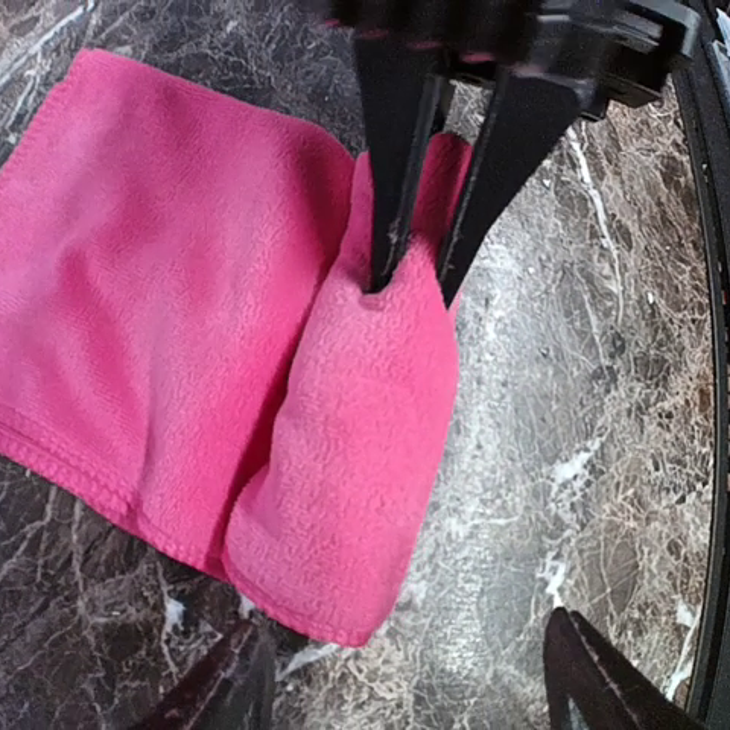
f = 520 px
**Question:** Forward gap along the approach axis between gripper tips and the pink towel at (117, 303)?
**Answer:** Close to 0.081 metres.

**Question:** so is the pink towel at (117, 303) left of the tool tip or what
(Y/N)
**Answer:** Y

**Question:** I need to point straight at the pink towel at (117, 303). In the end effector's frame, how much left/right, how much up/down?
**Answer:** Go 0.091 metres to the left and 0.045 metres up.

